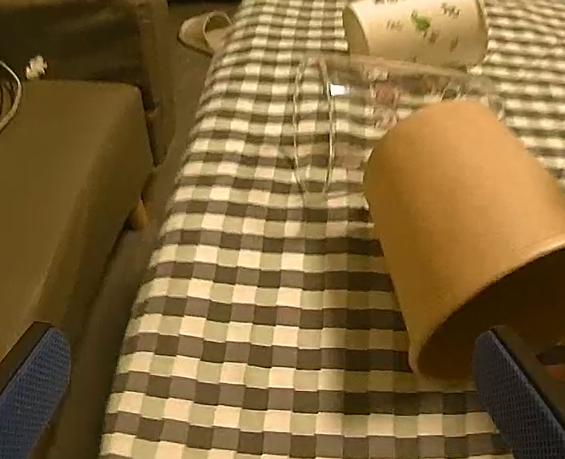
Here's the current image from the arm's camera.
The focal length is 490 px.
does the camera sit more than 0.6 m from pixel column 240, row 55 no
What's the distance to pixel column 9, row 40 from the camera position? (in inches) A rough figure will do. The depth is 27 in.
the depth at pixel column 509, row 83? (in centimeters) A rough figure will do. Roughly 31 cm from the viewpoint.
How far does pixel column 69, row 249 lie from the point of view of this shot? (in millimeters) 542 mm, roughly.
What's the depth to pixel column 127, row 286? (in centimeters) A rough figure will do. Roughly 81 cm from the viewpoint.
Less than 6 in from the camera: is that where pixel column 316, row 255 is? no
